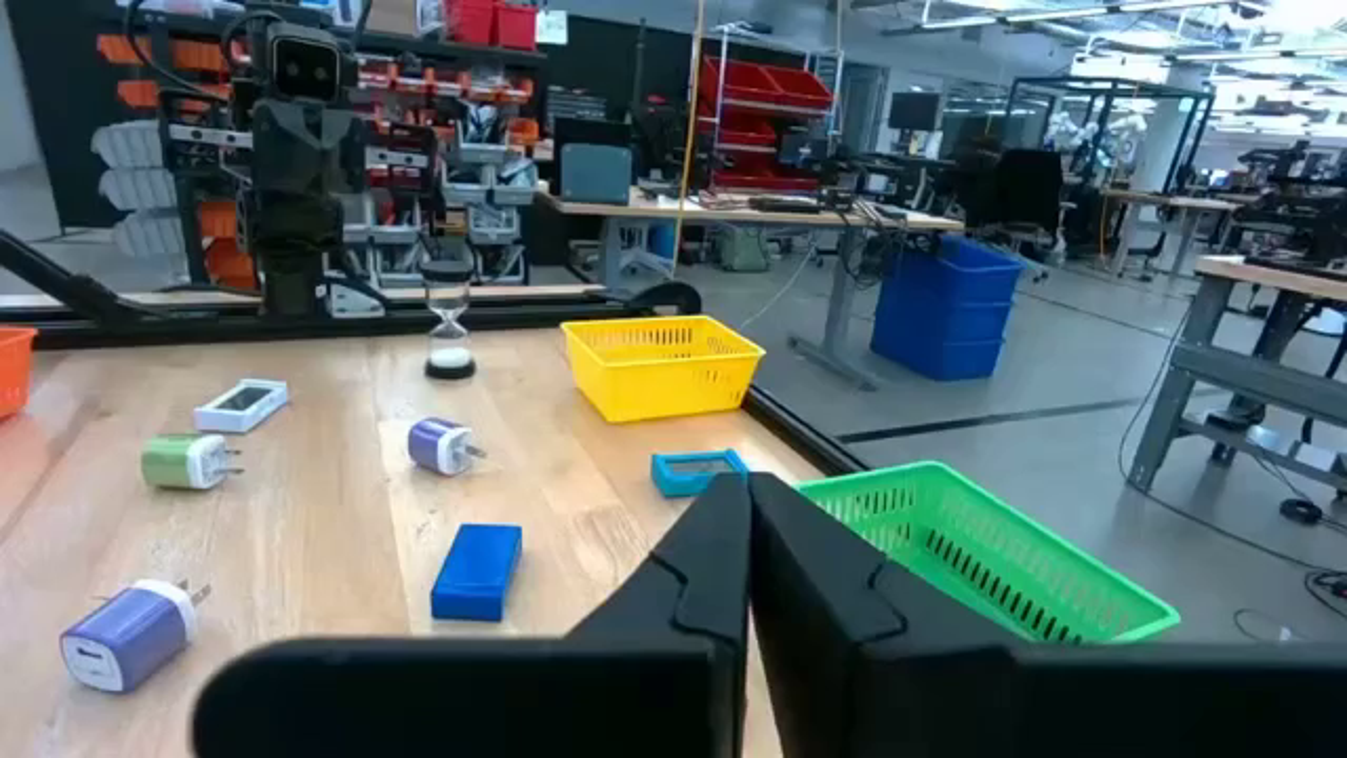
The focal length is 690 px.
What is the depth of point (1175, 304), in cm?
488.7
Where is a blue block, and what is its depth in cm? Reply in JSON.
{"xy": [474, 577], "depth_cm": 34.4}
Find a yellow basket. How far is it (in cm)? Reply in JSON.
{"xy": [657, 367], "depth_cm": 55.1}
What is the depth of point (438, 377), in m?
0.617
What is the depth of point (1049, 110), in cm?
478.7
